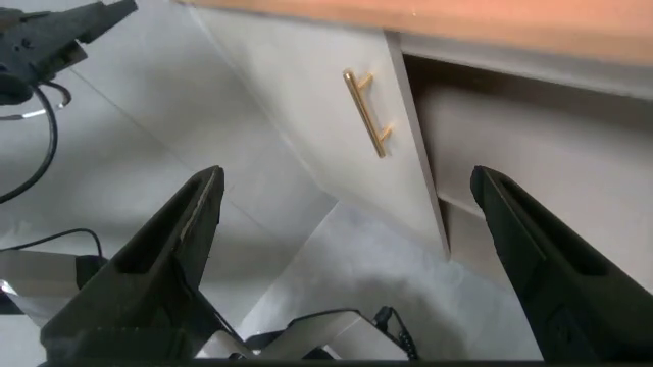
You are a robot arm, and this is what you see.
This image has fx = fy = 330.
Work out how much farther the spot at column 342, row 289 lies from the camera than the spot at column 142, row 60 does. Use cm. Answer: 47.6
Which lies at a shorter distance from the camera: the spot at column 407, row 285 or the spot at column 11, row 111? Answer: spot at column 11, row 111
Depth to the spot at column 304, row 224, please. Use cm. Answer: 100.9
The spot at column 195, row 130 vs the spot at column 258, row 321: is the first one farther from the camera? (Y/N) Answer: N
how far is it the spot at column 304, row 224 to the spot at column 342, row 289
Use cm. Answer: 23.1
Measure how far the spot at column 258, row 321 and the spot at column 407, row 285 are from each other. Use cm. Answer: 52.4
